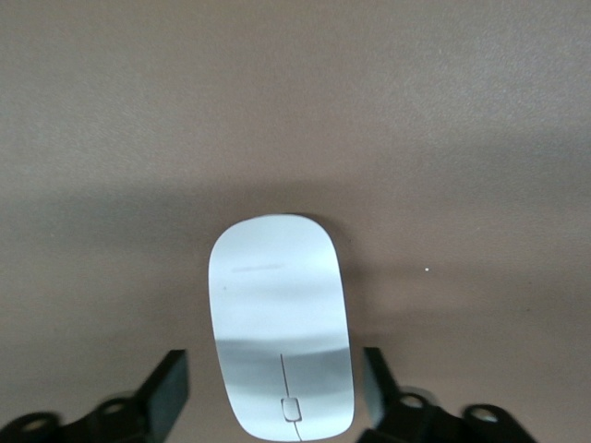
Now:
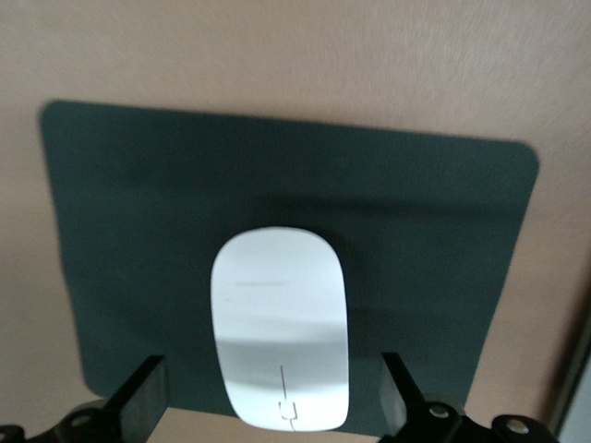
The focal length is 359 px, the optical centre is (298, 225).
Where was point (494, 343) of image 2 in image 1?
out of view
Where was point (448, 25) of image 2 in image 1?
out of view
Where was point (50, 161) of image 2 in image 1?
out of view
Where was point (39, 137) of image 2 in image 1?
out of view
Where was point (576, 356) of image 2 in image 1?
out of view
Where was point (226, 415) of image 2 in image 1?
out of view
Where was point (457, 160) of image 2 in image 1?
out of view
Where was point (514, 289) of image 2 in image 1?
out of view
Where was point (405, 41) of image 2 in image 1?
out of view
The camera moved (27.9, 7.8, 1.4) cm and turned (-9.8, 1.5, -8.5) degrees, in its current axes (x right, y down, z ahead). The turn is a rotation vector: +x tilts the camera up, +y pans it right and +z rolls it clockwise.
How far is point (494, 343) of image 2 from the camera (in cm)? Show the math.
In image 1: out of view, so can't triangulate
Estimated depth: about 17.3 cm
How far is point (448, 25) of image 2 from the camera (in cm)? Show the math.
In image 1: out of view, so can't triangulate
Estimated depth: about 12.5 cm
